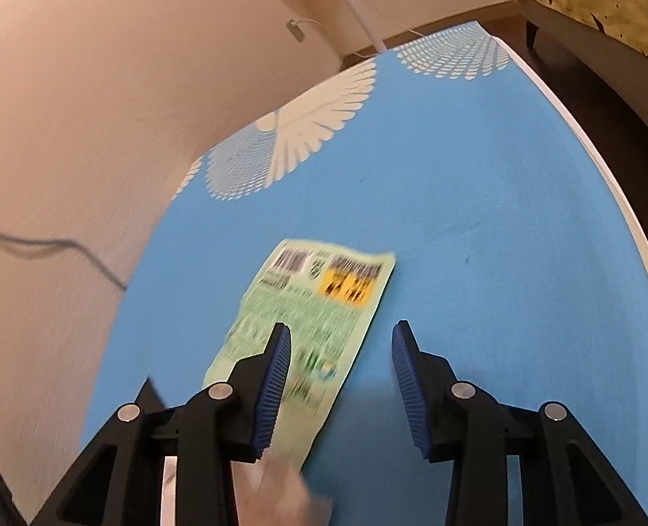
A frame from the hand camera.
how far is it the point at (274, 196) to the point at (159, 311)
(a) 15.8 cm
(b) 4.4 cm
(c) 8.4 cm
a

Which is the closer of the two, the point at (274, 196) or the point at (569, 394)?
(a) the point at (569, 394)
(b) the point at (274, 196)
a

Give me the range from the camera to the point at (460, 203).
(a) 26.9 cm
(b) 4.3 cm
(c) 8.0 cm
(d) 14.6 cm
d

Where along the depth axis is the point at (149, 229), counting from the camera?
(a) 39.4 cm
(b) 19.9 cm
a

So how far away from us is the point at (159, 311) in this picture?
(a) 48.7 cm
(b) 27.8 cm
b

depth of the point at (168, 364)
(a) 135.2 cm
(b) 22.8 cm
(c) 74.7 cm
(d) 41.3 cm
b

